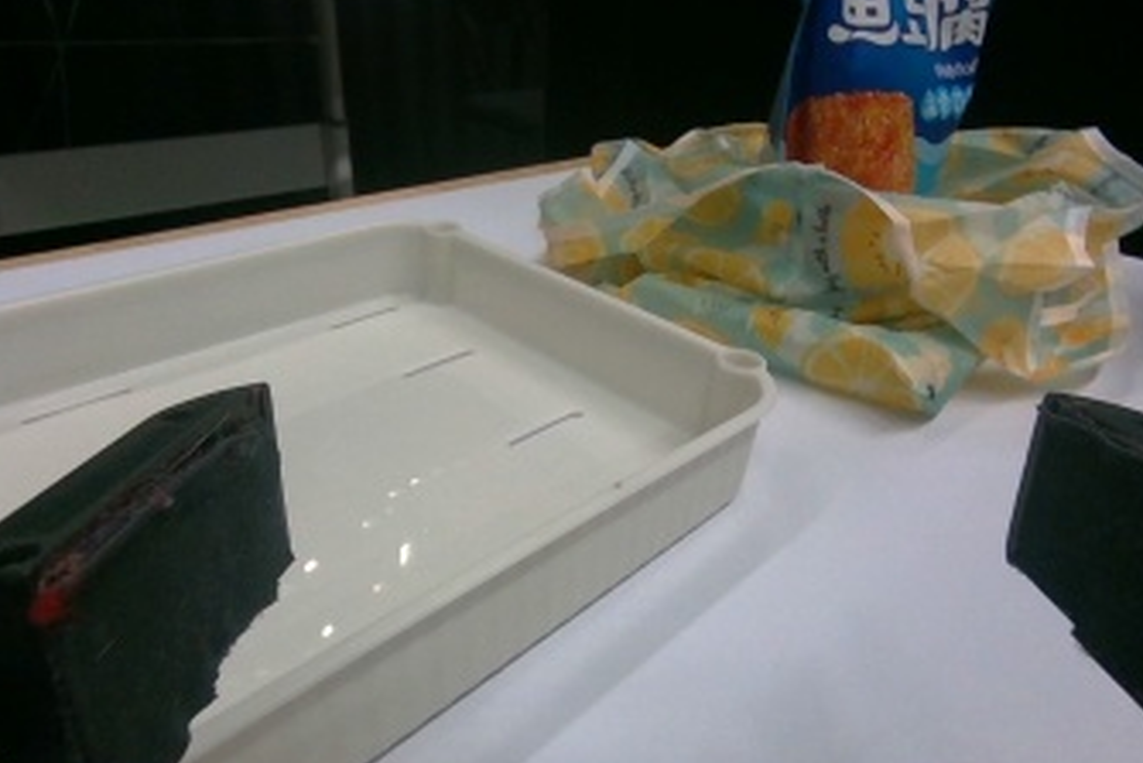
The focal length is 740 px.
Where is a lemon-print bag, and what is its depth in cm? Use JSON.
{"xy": [884, 289], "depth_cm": 31.0}
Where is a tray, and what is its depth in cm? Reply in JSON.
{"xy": [515, 425], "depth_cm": 26.9}
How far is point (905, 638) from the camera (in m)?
0.195
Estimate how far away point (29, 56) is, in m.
1.463
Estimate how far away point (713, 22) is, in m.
1.268
